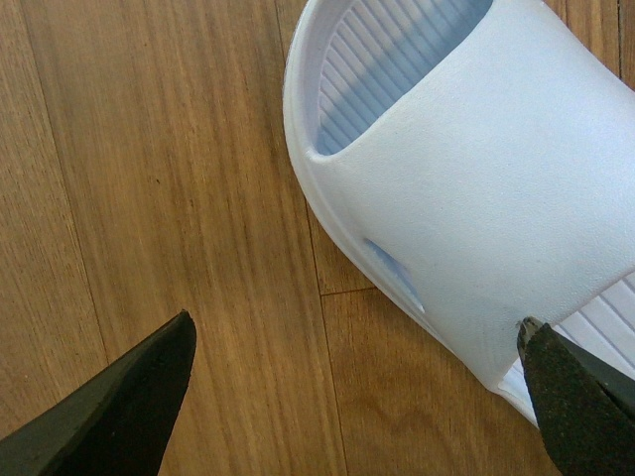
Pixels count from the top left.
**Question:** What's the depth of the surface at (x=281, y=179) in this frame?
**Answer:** 17.0 cm.

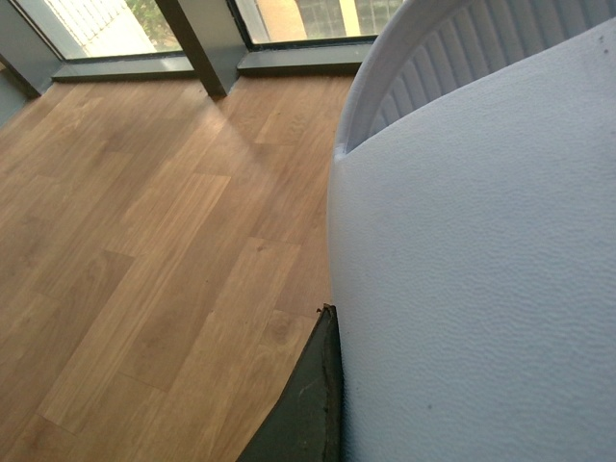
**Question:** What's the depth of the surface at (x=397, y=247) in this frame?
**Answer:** 6.9 cm.

